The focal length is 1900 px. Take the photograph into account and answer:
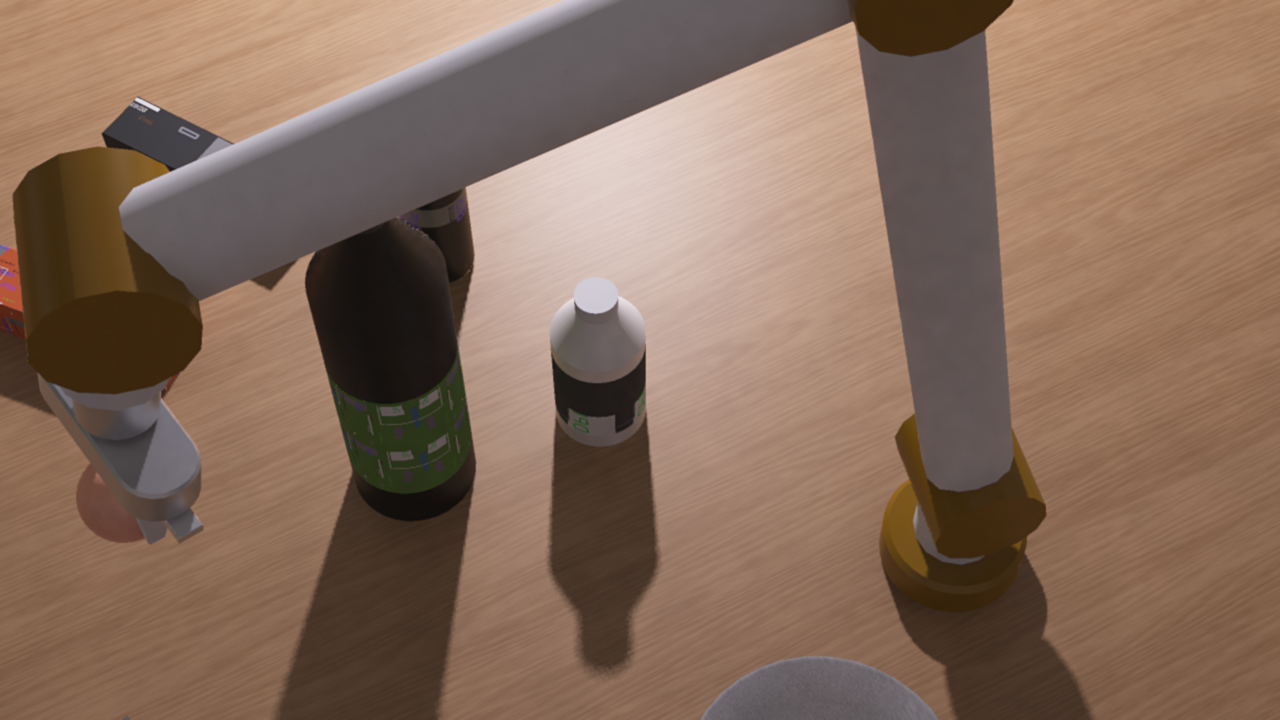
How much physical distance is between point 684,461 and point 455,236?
241 millimetres

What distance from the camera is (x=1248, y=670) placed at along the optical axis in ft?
4.189

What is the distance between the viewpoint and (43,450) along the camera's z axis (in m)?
1.379

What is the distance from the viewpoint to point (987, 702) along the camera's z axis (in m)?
1.265

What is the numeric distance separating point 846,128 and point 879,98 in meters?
0.673

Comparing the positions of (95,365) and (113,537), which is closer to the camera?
(95,365)

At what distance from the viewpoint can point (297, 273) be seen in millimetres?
1466

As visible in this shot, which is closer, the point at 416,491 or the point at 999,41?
the point at 416,491

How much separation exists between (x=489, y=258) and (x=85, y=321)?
680mm

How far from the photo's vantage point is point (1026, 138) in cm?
153.7

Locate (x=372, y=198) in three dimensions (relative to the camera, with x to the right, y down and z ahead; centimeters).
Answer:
(-11.5, -6.9, 81.3)

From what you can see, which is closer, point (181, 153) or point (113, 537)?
point (113, 537)

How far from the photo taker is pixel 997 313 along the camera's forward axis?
1.044m

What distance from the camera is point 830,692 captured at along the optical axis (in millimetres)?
1256

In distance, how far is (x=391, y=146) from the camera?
0.803 metres

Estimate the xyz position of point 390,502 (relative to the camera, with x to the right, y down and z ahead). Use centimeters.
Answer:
(-17.4, 10.0, 132.5)

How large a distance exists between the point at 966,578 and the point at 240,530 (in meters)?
0.507
